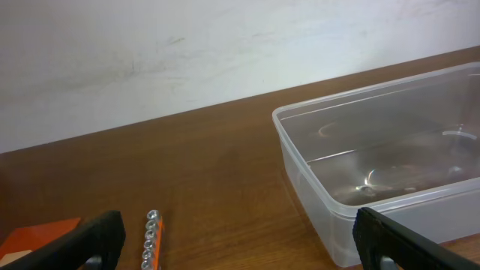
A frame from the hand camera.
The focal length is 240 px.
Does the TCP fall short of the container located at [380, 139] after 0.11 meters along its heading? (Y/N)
Y
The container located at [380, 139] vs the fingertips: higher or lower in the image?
higher
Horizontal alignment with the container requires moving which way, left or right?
right
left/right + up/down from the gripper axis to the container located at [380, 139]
0.215 meters right, then 0.098 meters down
